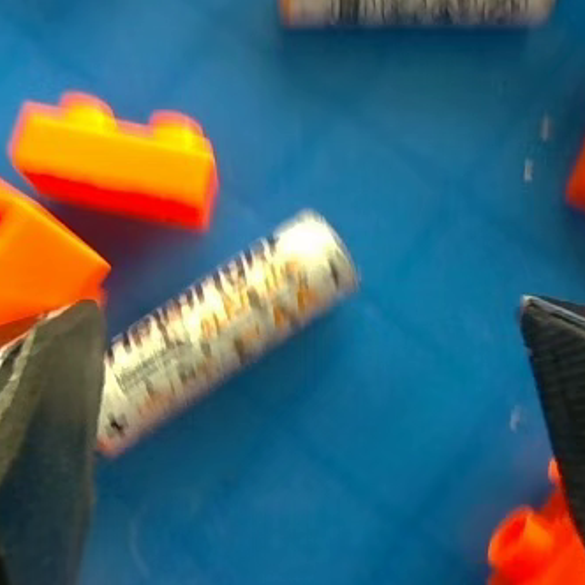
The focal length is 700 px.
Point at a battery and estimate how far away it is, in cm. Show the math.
Pixel: (295, 275)
Edge pixels: (183, 291), (237, 370)
Apparent size = √((237 - 183)² + (370 - 291)²) = 96 px
True size ≈ 1.5 cm
Distance from the camera = focal length · true size / apparent size = 700 · 1.5 / 96 = 10.9 cm
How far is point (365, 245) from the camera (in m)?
0.12
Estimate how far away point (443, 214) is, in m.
0.12
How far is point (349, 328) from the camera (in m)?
0.12
